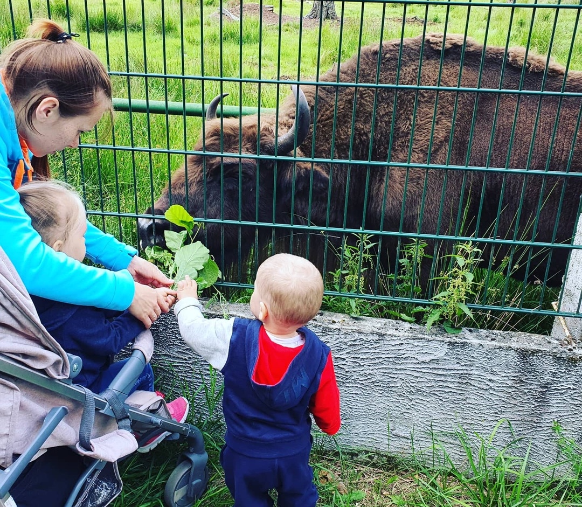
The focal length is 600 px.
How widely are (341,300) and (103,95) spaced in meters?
1.72

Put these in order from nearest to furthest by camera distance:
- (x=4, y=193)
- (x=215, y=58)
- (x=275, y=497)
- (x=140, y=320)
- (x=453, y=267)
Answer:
(x=4, y=193)
(x=140, y=320)
(x=275, y=497)
(x=453, y=267)
(x=215, y=58)

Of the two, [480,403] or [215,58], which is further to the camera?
[215,58]

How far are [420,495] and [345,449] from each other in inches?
20.1

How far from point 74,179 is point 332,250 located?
2227mm

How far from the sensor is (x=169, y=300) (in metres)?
2.59

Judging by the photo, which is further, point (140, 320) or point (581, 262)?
point (581, 262)

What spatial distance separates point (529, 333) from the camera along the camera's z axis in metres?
3.43

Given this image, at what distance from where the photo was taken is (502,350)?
3.08m

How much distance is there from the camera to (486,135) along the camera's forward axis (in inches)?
171

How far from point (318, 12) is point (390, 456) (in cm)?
1101

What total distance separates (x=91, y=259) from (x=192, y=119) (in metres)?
4.43

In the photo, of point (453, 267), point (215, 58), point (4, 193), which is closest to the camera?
point (4, 193)

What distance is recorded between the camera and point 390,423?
3.31 meters

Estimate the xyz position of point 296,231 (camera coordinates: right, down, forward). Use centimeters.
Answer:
(4, -17, 459)

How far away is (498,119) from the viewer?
4.30 m

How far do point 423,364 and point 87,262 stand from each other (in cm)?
202

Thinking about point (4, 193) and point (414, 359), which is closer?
point (4, 193)

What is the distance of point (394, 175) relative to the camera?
4480 millimetres

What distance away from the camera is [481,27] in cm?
1047

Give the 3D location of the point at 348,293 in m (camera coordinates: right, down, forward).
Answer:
(0.32, 0.22, 3.31)

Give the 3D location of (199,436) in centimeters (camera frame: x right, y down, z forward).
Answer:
(-42, 85, 279)

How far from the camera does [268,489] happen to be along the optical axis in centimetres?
246
